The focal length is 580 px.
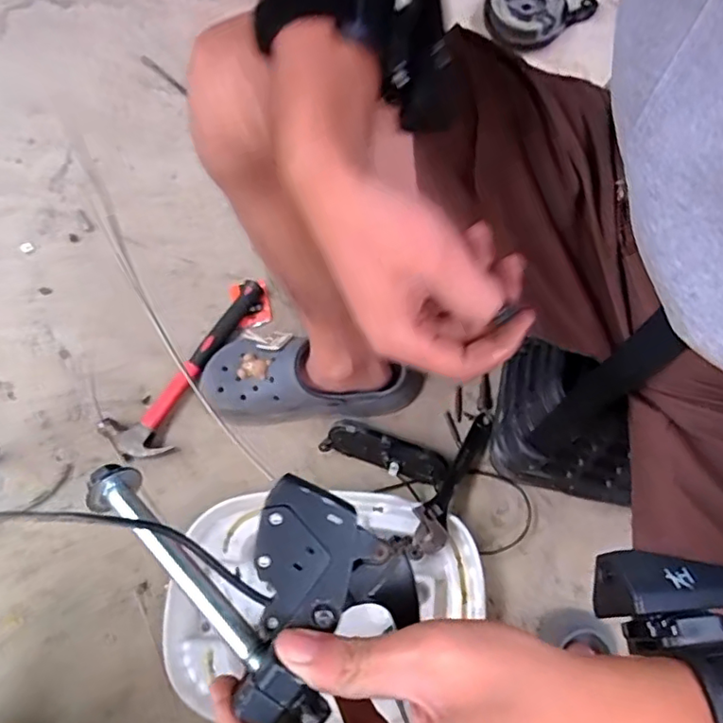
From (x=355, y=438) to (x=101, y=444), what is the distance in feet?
1.114

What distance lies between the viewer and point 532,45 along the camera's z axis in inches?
35.88

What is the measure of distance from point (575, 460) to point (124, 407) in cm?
58.1

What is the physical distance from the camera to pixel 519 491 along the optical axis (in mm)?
711

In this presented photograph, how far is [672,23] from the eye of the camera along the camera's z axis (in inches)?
9.04

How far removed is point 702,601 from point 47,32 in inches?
47.35

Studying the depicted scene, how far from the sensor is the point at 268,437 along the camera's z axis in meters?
0.765

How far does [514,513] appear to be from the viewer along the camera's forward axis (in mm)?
705

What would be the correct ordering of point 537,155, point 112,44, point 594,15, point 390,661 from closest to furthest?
point 390,661 → point 537,155 → point 594,15 → point 112,44

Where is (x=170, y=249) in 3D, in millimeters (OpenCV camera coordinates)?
(-266, -153, 867)

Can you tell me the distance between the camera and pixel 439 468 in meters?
0.699

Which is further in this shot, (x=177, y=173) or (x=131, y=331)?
(x=177, y=173)

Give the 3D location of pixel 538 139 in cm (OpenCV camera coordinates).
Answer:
(12.4, -15.3, 41.4)

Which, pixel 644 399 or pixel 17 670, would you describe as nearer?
pixel 644 399

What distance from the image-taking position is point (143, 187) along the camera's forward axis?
3.006ft

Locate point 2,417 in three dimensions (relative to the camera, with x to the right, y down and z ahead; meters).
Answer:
(-0.473, 0.078, 0.811)

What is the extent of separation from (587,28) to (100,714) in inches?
45.33

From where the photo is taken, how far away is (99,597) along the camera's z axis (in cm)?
72.7

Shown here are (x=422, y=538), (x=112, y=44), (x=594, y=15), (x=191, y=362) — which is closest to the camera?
(x=422, y=538)

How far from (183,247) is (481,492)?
0.537 meters

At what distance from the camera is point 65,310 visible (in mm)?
855

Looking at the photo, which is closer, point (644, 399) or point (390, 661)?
point (390, 661)

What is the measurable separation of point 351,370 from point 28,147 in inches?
25.05
